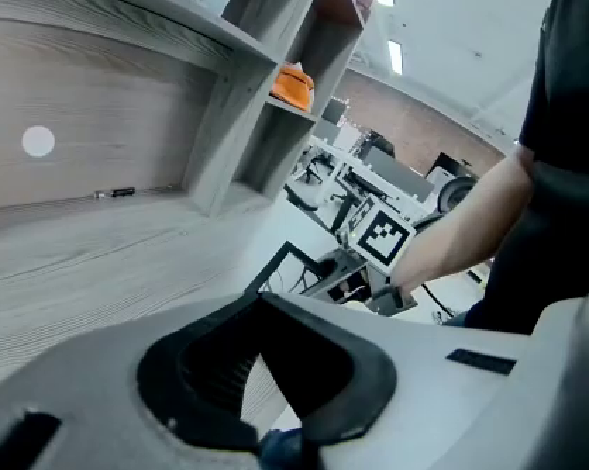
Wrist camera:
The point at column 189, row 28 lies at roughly 203 millimeters from the camera.
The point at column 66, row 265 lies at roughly 195 millimeters from the camera.
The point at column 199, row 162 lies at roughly 410 millimeters from the camera.
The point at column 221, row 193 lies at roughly 413 millimeters from the camera.
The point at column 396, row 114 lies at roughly 4129 millimeters from the camera.
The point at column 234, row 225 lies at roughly 468 millimeters from the camera.
